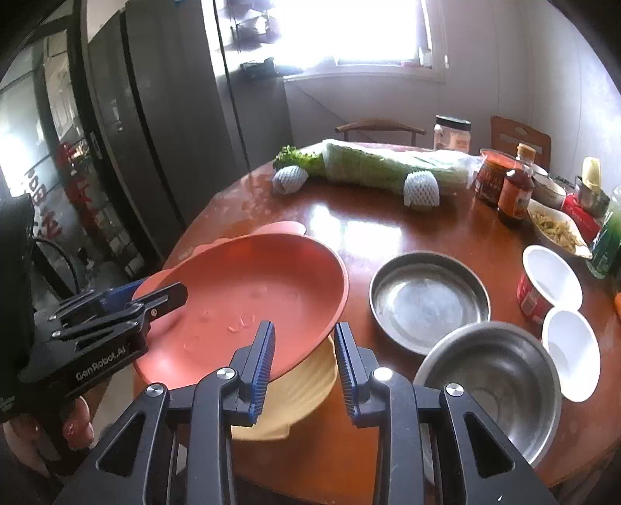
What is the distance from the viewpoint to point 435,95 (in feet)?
3.018

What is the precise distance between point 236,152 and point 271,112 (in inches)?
15.36

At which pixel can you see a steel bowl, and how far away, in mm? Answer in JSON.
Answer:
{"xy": [493, 389], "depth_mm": 145}

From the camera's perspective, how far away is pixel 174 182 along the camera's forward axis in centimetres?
101.2

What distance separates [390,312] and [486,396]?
5.39 inches

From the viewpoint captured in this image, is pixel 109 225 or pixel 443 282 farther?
pixel 109 225

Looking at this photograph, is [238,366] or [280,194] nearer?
[238,366]

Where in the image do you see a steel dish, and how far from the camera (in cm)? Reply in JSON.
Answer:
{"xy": [429, 301], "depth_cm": 24.1}

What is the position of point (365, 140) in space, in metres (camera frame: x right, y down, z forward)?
(0.332, -0.704, 1.195)

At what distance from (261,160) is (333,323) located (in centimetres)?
107.3

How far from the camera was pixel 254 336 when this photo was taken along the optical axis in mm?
147

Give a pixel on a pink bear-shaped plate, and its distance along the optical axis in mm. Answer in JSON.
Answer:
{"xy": [248, 303], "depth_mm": 170}

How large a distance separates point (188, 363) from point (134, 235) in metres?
1.799

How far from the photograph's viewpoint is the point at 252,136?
0.924 meters

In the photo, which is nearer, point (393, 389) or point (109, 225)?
point (393, 389)

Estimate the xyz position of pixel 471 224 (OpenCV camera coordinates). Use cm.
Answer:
(27.9, -6.9, 33.1)

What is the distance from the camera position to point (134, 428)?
0.159ft

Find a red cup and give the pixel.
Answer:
(551, 284)

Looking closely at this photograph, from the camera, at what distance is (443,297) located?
0.241 metres

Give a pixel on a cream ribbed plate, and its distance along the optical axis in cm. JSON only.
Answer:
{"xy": [299, 389], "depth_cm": 18.9}

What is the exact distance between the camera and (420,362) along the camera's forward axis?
195mm

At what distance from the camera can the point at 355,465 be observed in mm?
138
